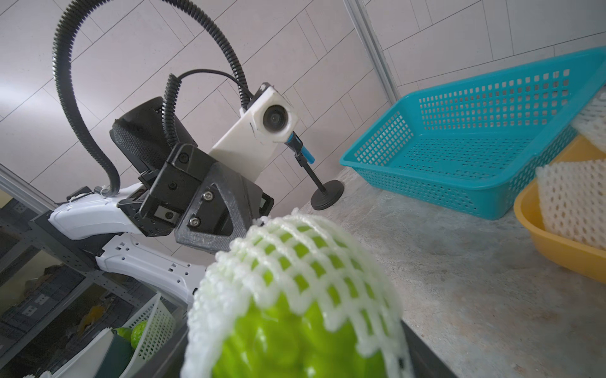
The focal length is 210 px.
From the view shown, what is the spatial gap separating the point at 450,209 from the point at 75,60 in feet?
3.004

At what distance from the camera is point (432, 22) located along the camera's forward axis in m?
0.526

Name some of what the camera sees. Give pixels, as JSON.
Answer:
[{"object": "fruit", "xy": [279, 340]}]

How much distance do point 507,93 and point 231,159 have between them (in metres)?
0.493

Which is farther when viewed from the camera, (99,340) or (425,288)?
(99,340)

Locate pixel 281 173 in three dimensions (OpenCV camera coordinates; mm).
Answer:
(-45, -88, 747)

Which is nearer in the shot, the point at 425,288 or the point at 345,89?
the point at 425,288

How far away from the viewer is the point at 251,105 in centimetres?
18.6

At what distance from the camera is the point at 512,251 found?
0.280 metres

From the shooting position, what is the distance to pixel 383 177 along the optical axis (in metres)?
0.451

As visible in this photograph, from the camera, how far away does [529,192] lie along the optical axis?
0.828ft

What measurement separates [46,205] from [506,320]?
3.330 feet

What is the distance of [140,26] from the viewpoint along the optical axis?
0.556 meters

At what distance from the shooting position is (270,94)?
18.2 centimetres

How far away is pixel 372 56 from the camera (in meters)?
0.711

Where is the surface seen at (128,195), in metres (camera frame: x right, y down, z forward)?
(-0.228, -0.007, 0.293)

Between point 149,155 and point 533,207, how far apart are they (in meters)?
0.443

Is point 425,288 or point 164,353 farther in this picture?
point 425,288
